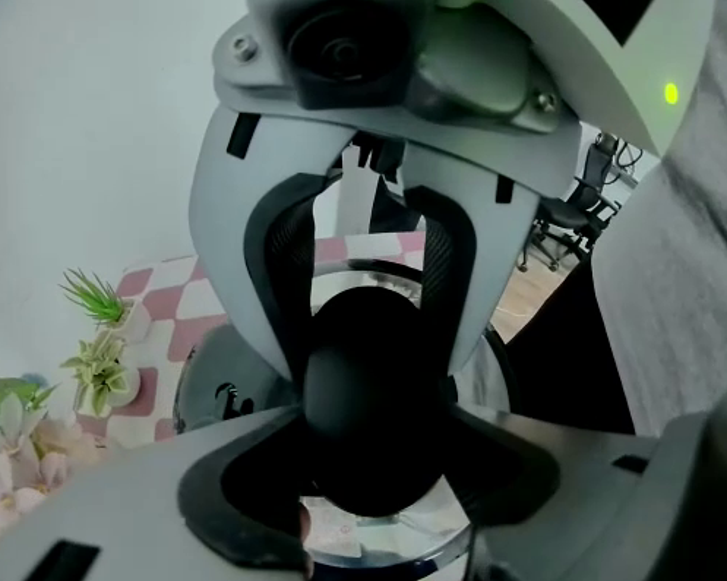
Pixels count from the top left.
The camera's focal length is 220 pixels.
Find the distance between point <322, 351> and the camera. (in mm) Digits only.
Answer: 92
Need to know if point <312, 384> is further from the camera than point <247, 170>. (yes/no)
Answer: Yes
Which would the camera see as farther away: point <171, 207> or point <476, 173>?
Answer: point <171, 207>
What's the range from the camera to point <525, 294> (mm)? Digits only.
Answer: 1316
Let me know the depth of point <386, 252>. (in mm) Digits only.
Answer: 348
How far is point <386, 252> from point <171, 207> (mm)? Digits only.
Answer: 397
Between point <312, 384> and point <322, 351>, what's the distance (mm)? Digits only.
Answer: 14
